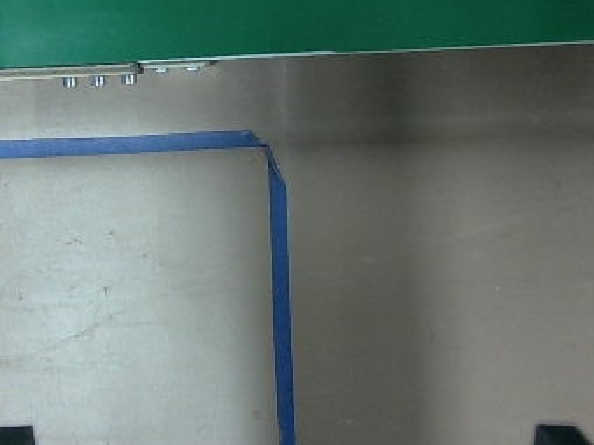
Input: Point x=547, y=274: less than 20 centimetres from camera? (Y/N)
Output: N
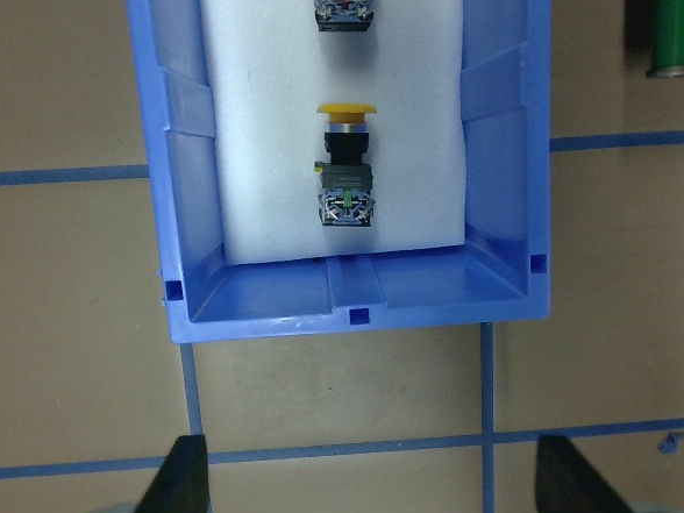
Input: Point x=663, y=159: less than 17 centimetres from camera? (Y/N)
Output: N
